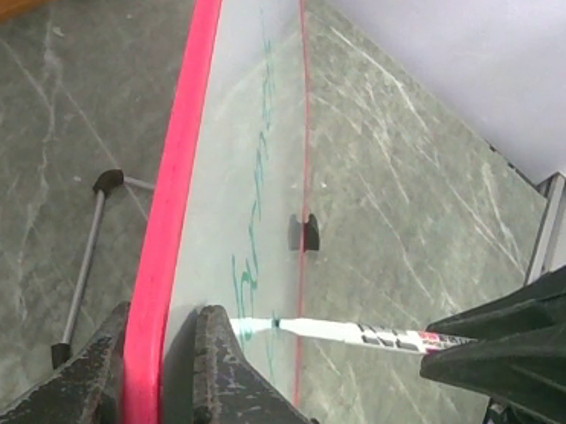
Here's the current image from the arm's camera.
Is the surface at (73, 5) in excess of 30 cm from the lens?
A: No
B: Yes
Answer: B
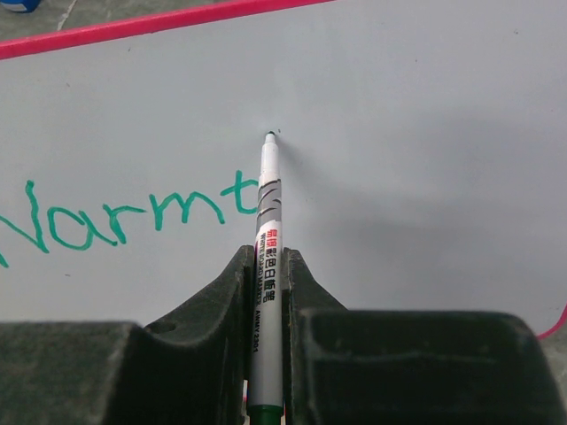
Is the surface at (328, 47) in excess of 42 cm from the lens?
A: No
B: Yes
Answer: A
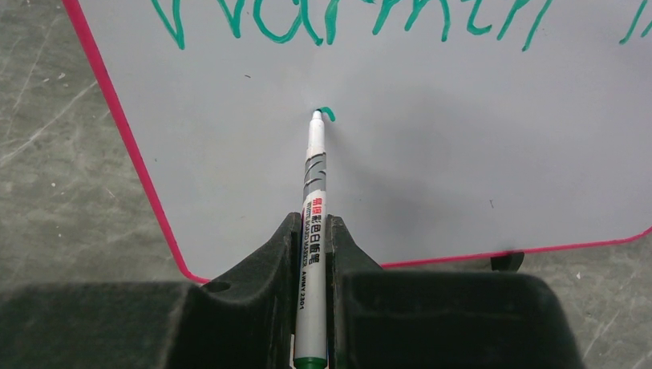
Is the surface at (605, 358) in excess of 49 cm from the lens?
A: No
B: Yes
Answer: A
